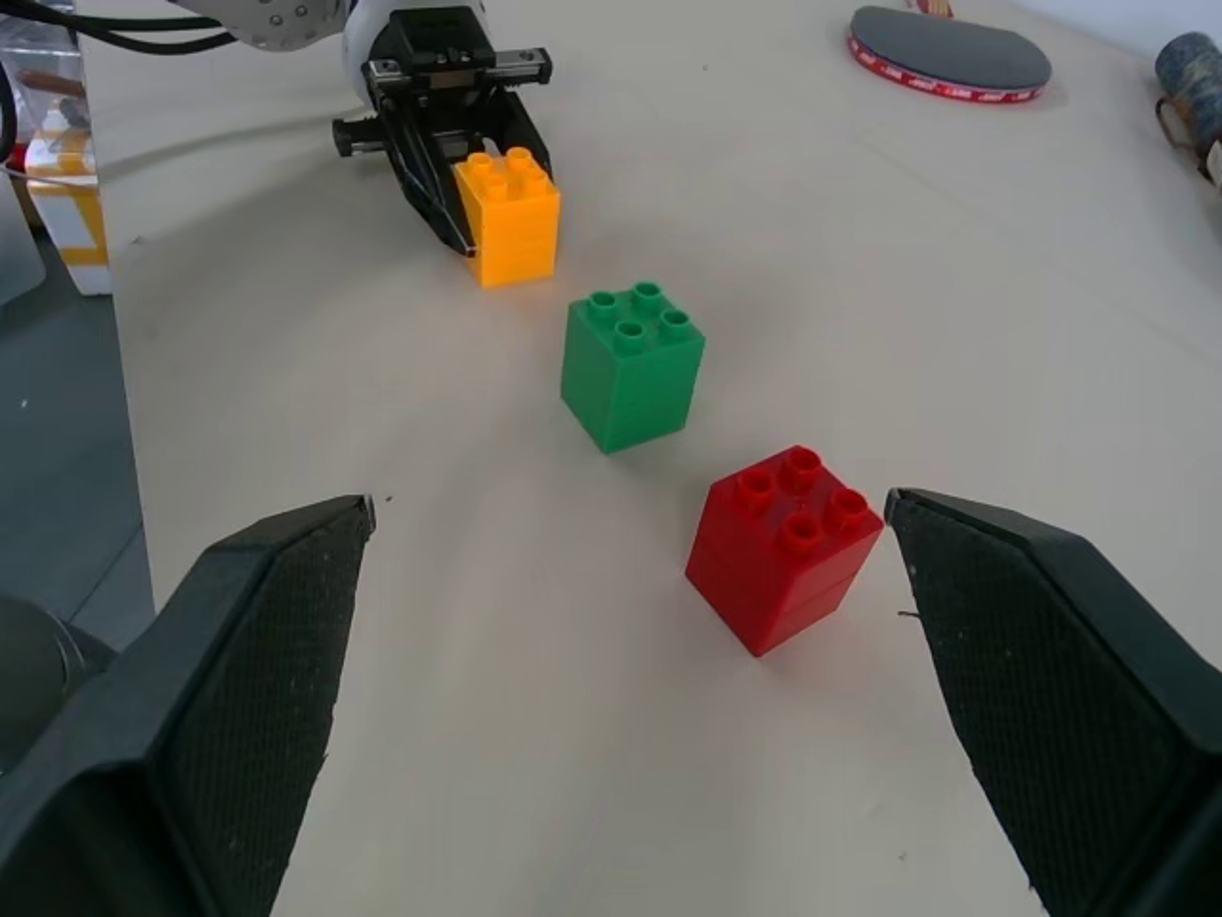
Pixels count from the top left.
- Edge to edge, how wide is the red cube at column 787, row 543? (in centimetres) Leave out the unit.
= 4.8
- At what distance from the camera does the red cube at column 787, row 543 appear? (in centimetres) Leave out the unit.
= 17.5
